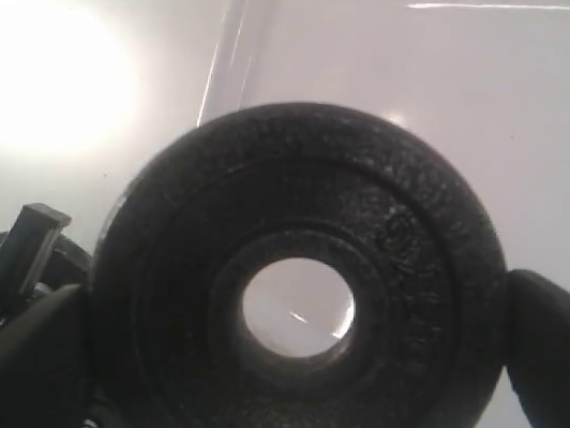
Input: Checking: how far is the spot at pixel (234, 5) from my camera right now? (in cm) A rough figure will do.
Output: 35 cm
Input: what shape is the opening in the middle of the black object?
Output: round
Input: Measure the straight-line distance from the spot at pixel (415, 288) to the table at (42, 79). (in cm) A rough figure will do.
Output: 44 cm
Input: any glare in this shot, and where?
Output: yes, bright glare at upper left
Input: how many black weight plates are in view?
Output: one
